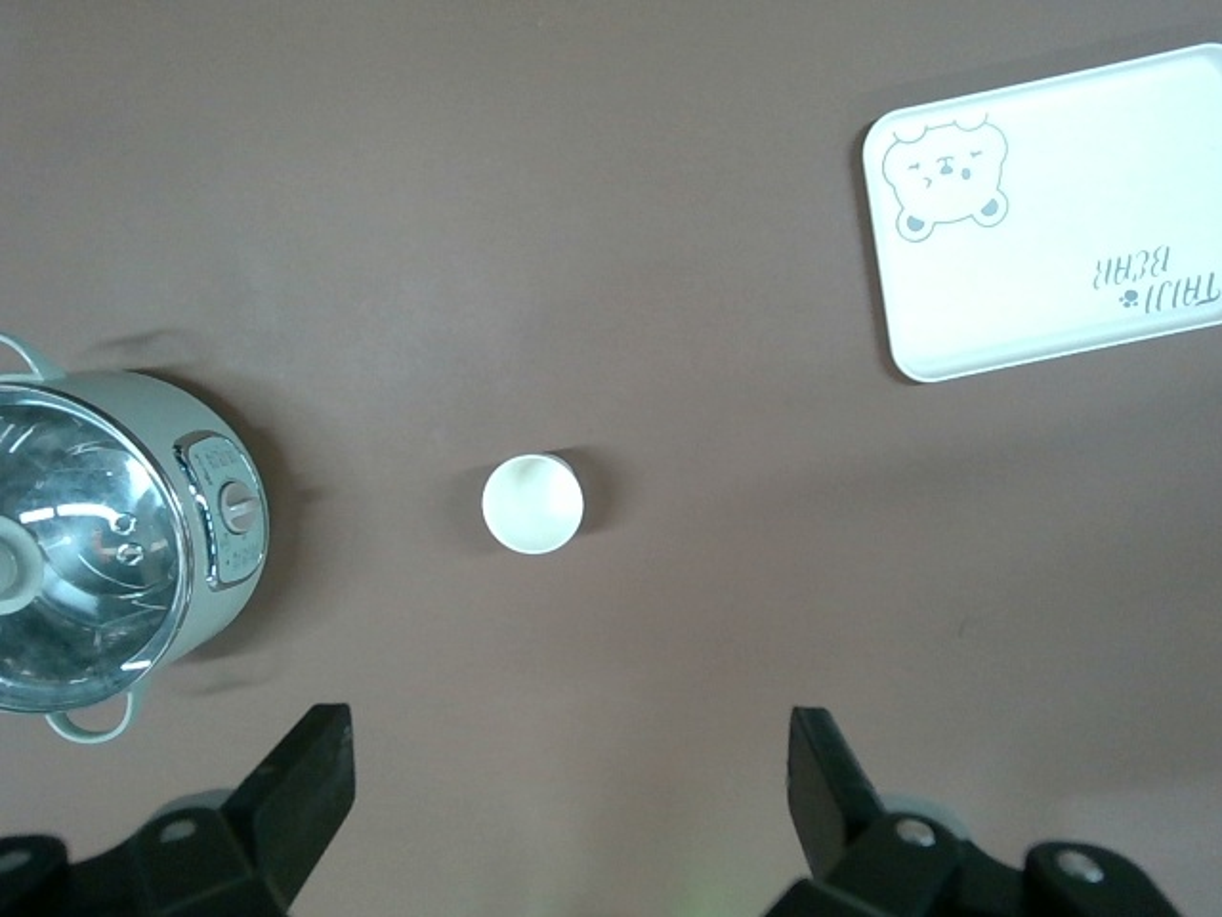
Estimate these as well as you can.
Input: 57 mm of clearance, enough for the cup at pixel (531, 505)?
Output: No.
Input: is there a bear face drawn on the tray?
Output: yes, there is
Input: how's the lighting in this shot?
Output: it's fairly even, with soft shadows around the objects and some bright reflections.
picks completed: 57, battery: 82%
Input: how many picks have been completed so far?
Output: 57 picks
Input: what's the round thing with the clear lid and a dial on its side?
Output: it looks like a small electric cooking pot.
